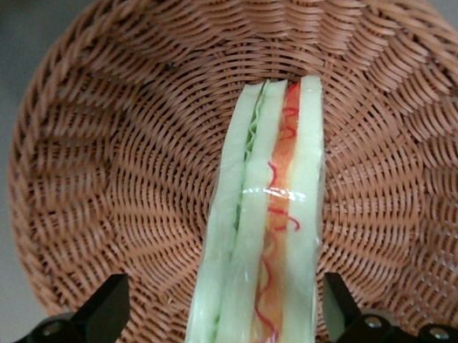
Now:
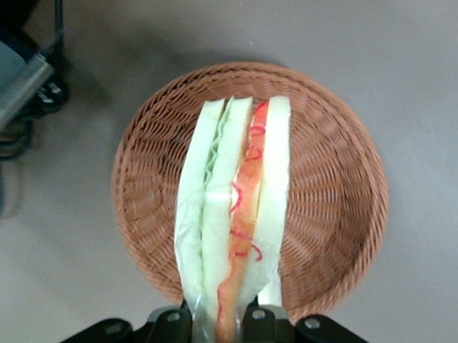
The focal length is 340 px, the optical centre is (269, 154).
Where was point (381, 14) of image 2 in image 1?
out of view
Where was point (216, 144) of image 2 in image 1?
moved
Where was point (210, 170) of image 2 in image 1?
moved
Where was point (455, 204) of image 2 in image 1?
out of view
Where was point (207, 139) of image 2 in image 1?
moved
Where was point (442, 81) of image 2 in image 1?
out of view
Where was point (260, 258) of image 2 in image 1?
moved
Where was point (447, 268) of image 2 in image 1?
out of view
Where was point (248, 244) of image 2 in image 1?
moved
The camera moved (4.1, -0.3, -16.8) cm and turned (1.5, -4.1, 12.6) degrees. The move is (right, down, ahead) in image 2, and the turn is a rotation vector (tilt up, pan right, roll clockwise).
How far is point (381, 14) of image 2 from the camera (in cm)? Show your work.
In image 1: out of view, so can't triangulate
Depth by eye ~ 35.3 cm
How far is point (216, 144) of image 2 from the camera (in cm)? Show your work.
In image 1: it moved, so can't triangulate
Depth by eye ~ 15.5 cm
